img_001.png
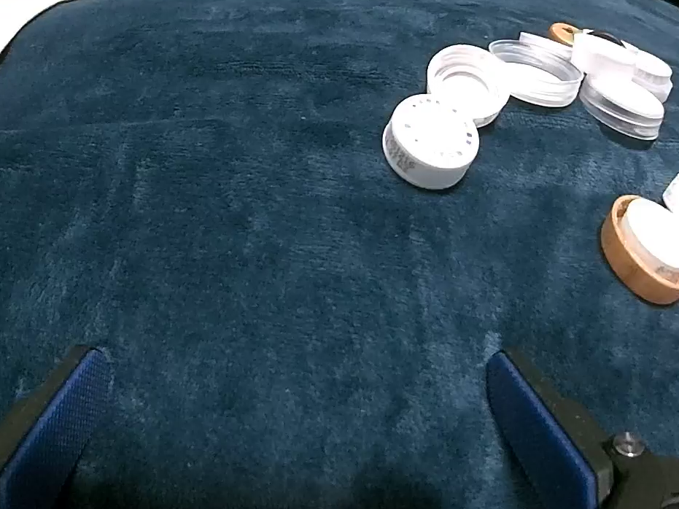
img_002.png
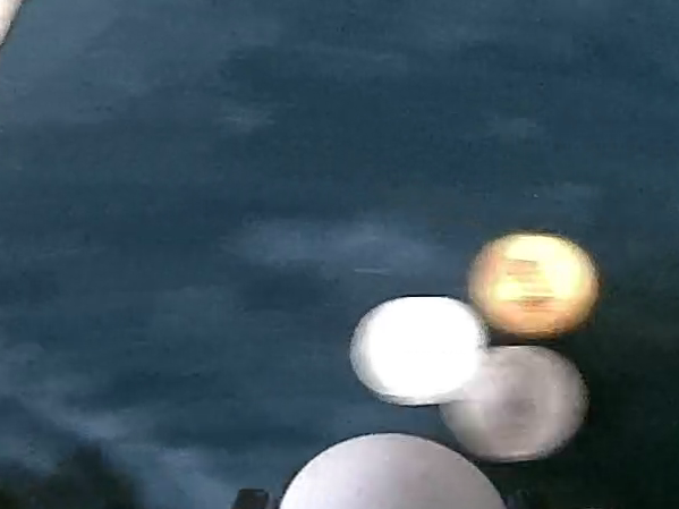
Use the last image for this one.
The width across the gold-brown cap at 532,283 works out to 40 mm.
